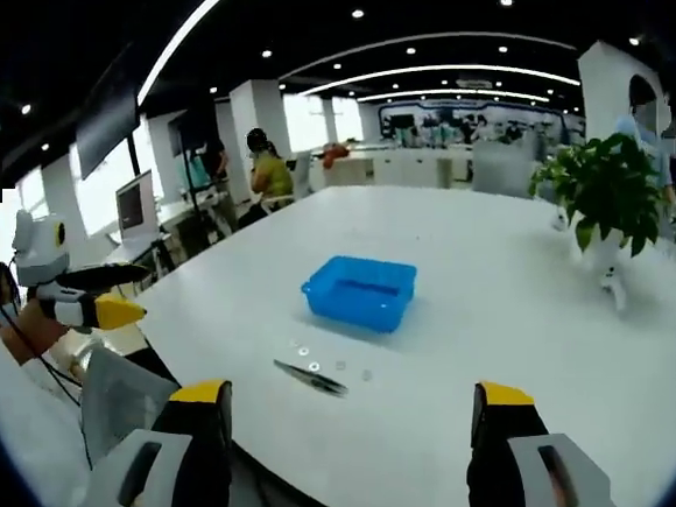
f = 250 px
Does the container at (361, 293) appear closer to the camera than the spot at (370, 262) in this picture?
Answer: Yes.
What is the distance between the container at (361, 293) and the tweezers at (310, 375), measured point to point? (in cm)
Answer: 15.4
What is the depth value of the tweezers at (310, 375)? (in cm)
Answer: 29.0
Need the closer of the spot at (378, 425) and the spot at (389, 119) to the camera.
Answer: spot at (378, 425)
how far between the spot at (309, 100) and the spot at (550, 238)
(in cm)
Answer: 543.9
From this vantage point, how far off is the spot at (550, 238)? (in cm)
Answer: 49.6
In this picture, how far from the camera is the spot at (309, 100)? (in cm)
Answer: 464.1
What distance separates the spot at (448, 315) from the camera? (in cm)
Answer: 34.8
